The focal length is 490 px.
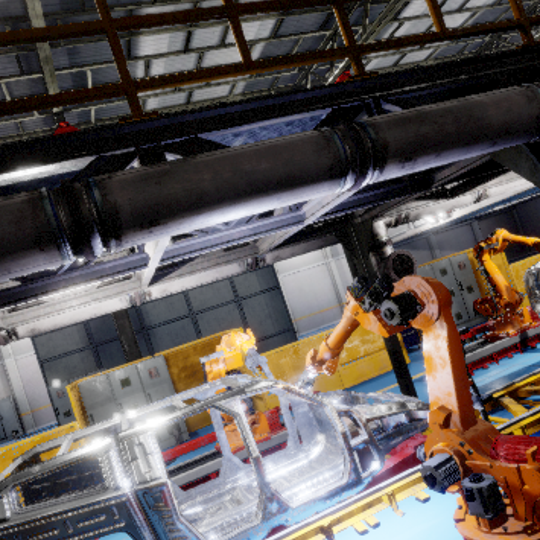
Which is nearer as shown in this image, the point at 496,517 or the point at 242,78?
the point at 496,517

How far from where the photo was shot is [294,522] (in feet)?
15.7

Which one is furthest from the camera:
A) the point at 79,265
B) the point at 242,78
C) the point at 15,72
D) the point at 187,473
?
the point at 242,78

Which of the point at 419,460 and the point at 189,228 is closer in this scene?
the point at 189,228

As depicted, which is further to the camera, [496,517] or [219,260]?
[219,260]

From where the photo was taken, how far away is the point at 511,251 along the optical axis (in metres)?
37.4

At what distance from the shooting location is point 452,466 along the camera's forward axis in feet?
10.8

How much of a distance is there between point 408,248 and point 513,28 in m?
30.5

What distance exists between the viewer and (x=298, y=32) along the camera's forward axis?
13.4 meters

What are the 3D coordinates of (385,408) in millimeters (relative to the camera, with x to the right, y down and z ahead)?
(1251, 1520, 5256)

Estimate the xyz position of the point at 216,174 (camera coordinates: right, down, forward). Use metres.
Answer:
(-0.36, -0.62, 3.23)

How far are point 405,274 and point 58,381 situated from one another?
46.9 ft

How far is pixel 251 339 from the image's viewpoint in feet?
20.5

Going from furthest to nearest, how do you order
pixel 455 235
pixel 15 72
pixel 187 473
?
pixel 455 235 → pixel 15 72 → pixel 187 473

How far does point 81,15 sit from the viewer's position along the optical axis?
991 cm

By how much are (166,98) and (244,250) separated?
8.30 metres

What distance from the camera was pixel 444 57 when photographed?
18499 millimetres

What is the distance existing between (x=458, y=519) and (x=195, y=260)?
543 centimetres

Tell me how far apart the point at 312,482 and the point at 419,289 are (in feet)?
10.3

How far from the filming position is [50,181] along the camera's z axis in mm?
4294

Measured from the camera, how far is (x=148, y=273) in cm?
591

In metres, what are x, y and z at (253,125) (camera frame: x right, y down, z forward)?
(-0.14, -1.16, 4.03)

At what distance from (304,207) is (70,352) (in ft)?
48.9
